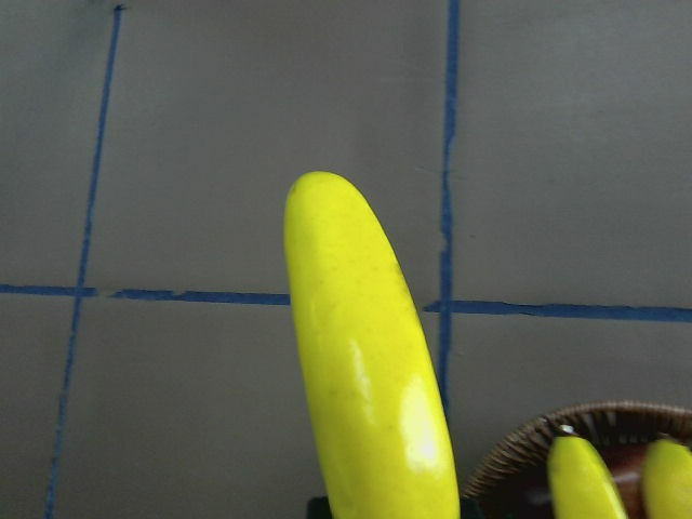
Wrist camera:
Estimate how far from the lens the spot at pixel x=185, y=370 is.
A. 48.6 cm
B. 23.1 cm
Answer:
A. 48.6 cm
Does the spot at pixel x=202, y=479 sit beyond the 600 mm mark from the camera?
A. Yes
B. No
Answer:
B. No
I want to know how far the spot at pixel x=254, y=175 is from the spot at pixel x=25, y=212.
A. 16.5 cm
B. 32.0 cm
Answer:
B. 32.0 cm
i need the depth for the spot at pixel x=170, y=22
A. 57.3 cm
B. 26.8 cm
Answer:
A. 57.3 cm
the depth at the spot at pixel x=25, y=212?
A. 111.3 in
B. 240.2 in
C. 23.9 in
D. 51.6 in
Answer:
C. 23.9 in
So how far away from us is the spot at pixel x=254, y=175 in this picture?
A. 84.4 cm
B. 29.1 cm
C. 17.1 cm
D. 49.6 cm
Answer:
D. 49.6 cm
